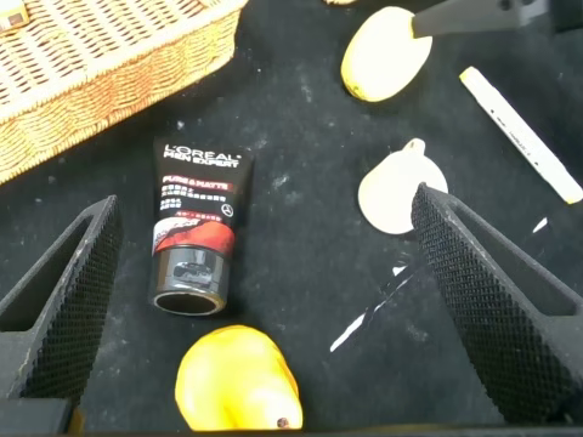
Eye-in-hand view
Q1. Which side of the tube, left or right as the camera sees it, would you poke so that it slides farther from the bumpy yellow fruit at <386, 55>?
A1. right

Q2. Would a person facing the camera need to reach to their left to get the tube?
A2. no

